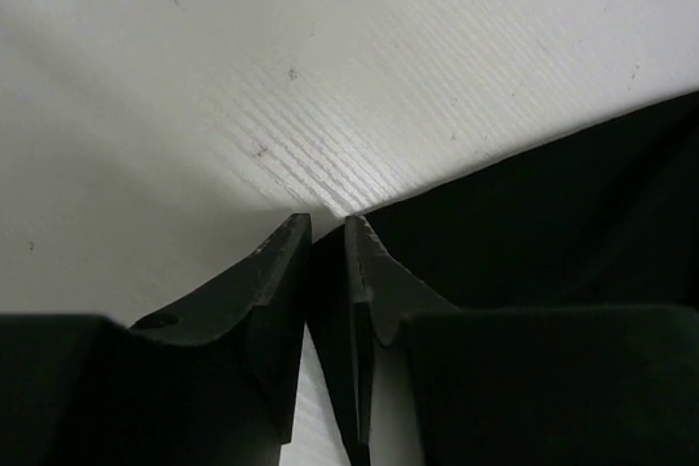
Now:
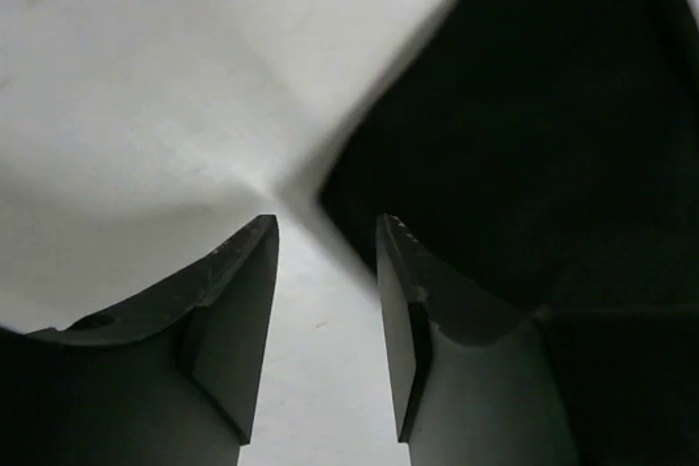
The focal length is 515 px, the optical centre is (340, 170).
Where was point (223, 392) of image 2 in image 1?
on the gripper
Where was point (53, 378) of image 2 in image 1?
on the gripper
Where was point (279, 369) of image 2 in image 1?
hidden
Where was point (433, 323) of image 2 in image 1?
on the gripper
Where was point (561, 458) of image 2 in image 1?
on the gripper
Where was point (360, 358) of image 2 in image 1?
hidden
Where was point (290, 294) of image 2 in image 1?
hidden
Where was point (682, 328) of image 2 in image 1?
on the gripper
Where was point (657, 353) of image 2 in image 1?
on the gripper
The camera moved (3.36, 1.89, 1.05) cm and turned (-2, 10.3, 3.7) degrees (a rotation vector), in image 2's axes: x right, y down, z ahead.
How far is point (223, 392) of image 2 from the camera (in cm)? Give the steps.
Same point in image 1: it moves with the camera, so can't triangulate
Depth ~ 8.9 cm
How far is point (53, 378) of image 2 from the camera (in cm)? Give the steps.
Same point in image 1: it moves with the camera, so can't triangulate
Depth ~ 4.4 cm
